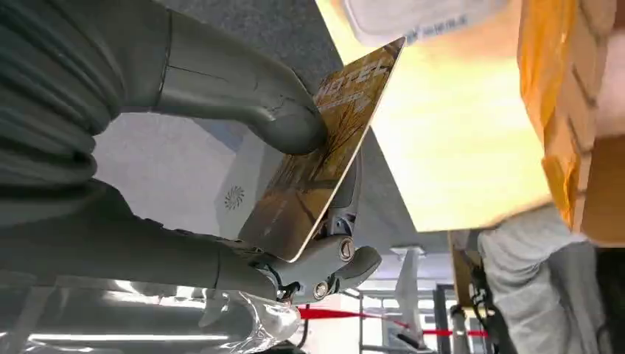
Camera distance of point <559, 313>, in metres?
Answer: 0.499
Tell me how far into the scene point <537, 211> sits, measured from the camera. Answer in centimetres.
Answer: 45.3
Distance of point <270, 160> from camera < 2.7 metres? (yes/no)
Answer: Yes.
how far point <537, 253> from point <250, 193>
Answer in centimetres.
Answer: 87.2
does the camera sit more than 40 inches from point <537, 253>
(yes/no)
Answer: No.
